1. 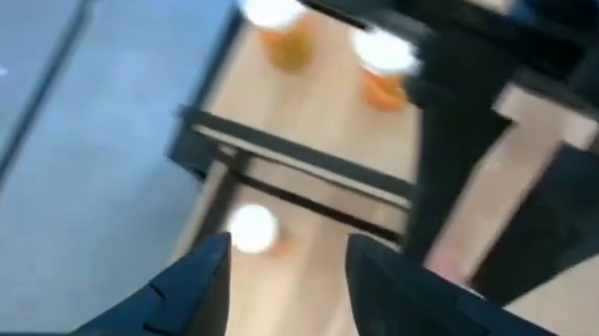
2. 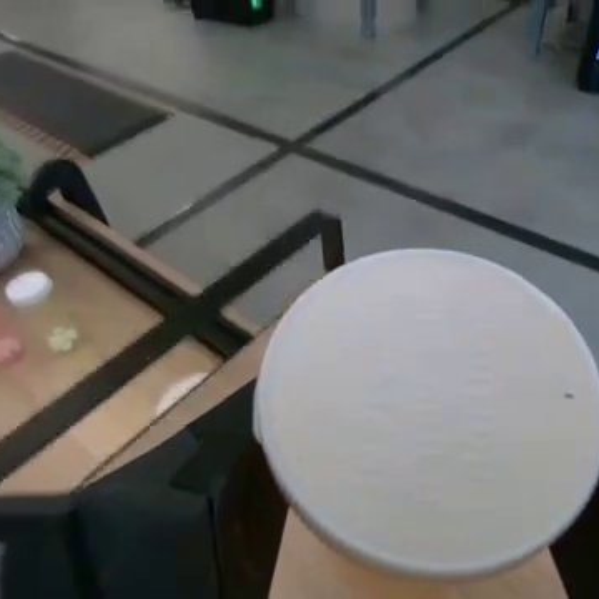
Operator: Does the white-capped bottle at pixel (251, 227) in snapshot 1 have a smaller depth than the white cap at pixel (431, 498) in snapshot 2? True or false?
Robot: False
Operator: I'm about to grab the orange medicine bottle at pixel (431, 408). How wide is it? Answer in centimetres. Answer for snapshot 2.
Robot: 4.8 centimeters
